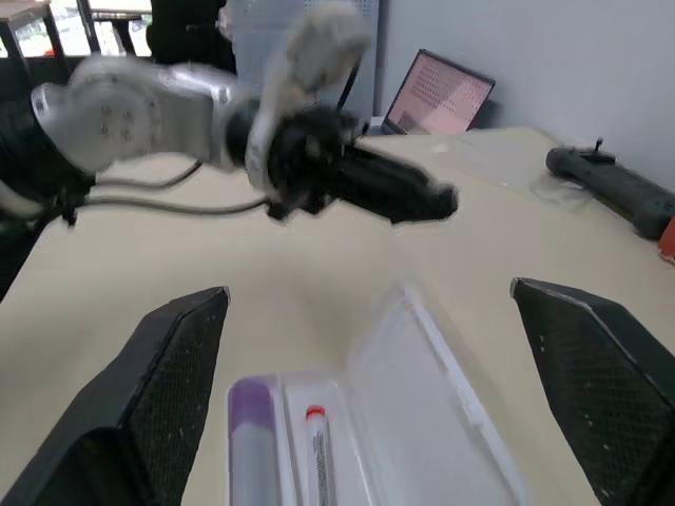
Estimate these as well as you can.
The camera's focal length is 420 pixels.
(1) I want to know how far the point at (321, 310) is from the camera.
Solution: 37.7 cm
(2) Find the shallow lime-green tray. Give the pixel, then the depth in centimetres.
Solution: Can't see any shallow lime-green tray
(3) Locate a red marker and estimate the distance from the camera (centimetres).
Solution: (320, 453), 27.2 cm
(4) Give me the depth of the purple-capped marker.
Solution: 26.8 cm
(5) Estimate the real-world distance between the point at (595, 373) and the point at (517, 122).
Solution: 90.9 cm
